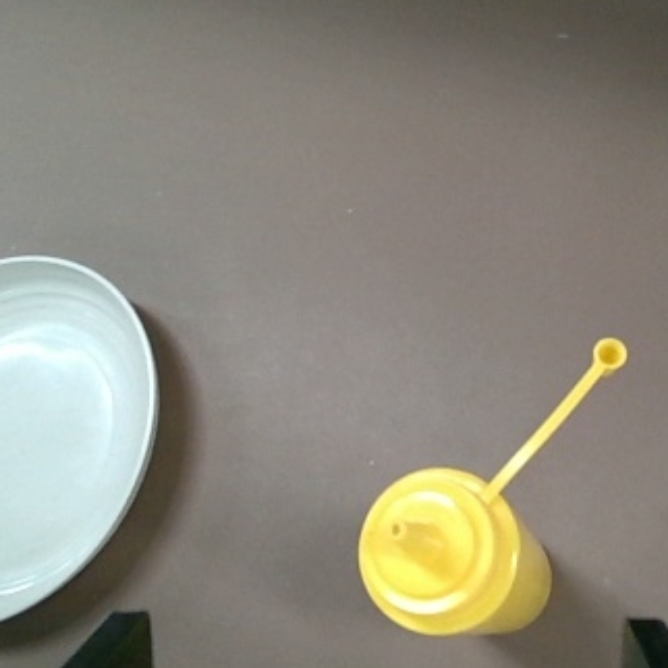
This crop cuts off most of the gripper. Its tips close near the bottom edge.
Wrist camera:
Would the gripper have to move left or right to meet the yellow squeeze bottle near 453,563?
right

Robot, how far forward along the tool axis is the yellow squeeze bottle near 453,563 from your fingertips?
52 mm

